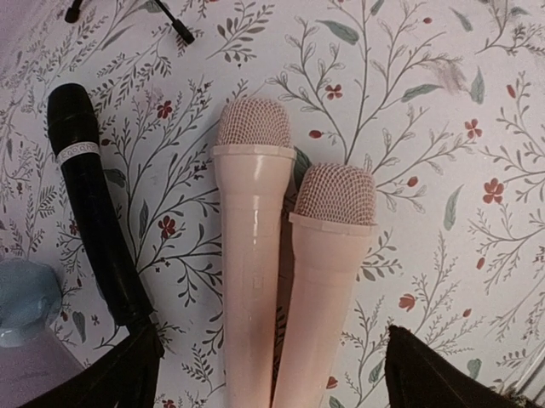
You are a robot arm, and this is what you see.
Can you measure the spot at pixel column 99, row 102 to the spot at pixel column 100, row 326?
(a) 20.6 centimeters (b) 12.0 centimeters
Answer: (a)
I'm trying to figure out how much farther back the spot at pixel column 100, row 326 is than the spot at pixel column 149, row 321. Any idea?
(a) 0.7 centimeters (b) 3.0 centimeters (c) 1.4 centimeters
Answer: (b)
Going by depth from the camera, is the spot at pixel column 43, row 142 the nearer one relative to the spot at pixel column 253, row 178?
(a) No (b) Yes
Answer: (a)
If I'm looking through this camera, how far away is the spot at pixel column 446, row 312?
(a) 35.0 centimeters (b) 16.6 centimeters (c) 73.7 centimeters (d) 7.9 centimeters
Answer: (b)
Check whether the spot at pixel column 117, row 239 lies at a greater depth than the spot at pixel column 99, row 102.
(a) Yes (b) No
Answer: (b)
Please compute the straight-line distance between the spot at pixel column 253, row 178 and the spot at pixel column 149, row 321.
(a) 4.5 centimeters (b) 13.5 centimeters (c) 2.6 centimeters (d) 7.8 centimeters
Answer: (b)
